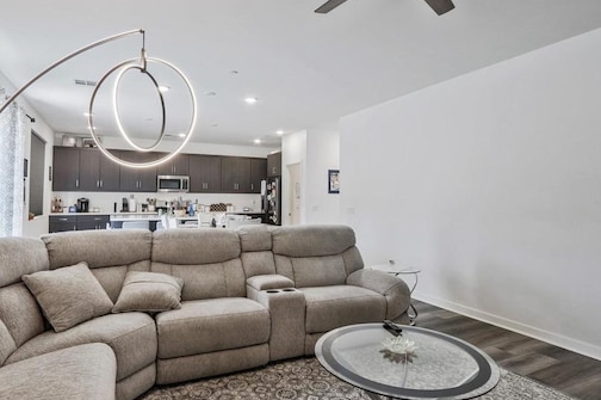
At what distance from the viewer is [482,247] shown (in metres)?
3.88

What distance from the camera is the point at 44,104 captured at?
198 inches

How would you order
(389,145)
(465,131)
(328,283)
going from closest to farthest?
(328,283)
(465,131)
(389,145)

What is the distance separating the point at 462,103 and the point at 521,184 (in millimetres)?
1143

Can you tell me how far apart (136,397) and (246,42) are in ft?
9.25

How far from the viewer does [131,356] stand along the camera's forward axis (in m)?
2.05

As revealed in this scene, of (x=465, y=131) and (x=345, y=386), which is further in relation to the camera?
(x=465, y=131)

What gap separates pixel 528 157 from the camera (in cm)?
347

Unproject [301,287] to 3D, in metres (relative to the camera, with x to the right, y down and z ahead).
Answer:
(0.00, 0.80, 3.28)

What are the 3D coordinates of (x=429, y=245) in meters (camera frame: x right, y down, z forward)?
(1.58, 0.55, 4.44)

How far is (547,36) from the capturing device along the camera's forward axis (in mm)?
3089

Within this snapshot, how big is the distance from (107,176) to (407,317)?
6756mm

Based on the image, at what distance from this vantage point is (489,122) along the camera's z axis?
3.81 meters

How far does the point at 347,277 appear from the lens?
3.47 meters

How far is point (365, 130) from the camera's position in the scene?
18.1 feet

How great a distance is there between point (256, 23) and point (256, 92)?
182 centimetres

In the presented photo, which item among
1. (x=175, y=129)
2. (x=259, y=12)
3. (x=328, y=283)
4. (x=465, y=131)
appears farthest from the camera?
(x=175, y=129)

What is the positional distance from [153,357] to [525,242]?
11.1 feet

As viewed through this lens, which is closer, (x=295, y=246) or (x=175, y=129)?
(x=295, y=246)

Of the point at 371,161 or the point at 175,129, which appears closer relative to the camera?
the point at 371,161

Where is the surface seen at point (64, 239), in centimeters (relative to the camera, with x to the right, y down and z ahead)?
(-177, 29, 258)

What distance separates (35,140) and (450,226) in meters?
6.32

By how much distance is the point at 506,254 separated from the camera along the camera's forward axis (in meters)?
3.66
